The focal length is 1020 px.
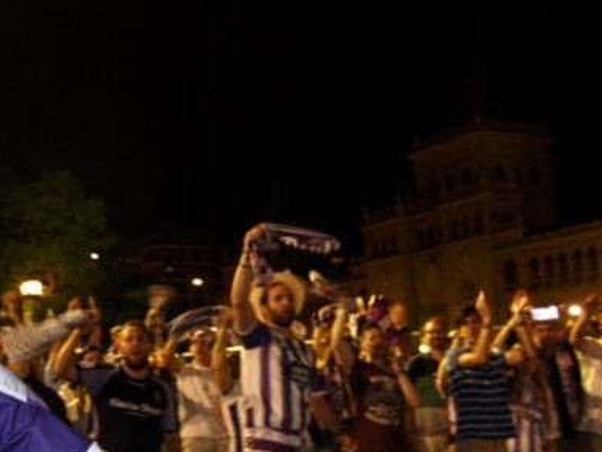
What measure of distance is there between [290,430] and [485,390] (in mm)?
2372

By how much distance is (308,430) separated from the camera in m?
8.22

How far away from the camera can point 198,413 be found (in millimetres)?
11267

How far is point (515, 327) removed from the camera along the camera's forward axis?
10.2 metres

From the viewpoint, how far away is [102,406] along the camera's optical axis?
8147 millimetres

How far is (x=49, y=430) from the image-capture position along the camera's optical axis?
2352 millimetres

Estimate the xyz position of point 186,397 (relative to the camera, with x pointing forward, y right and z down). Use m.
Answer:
(11.35, -1.31, 1.94)

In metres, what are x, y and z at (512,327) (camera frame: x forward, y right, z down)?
(10.09, 1.98, 1.00)

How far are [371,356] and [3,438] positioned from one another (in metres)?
8.30

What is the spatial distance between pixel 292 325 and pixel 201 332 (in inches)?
150

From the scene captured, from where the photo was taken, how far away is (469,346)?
969 centimetres

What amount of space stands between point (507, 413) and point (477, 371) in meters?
0.44

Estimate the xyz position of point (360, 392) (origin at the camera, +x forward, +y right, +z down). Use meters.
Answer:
(10.01, 0.55, 1.64)

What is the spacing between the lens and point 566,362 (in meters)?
10.7

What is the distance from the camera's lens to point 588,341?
1021 cm

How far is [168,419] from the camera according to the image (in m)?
10.3
